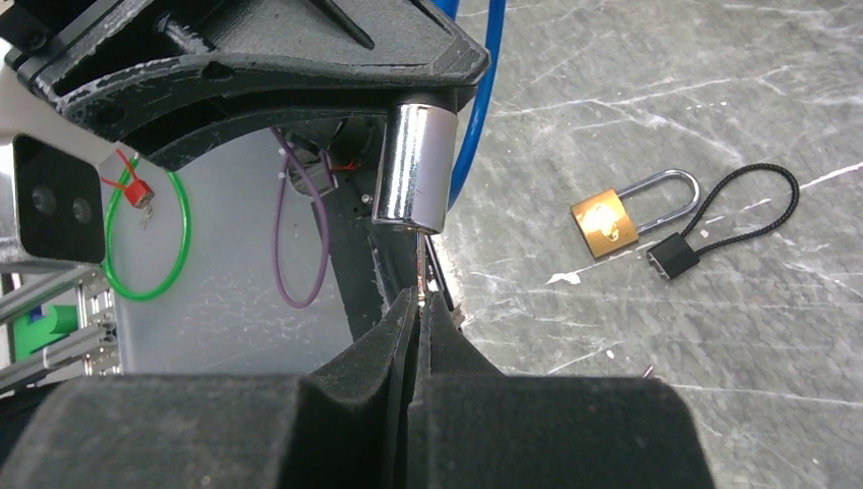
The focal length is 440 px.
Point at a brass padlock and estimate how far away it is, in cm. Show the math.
Pixel: (610, 231)
Endpoints: (581, 233), (697, 182)
Span in pixels = √((697 − 581)² + (233 − 182)²) = 127 px
Actual span ≈ 11.8 cm
Distance from the camera = focal length × actual span / span in pixels = 440 × 11.8 / 127 = 40.9 cm
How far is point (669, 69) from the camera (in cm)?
44.2
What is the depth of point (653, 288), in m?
0.42
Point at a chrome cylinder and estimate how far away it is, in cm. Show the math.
Pixel: (411, 193)
Endpoints: (406, 229), (426, 104)
Span in pixels = √((426 − 406)² + (229 − 104)²) = 127 px
Actual span ≈ 4.1 cm
Distance from the camera = focal length × actual span / span in pixels = 440 × 4.1 / 127 = 14.2 cm
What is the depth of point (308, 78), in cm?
13.7
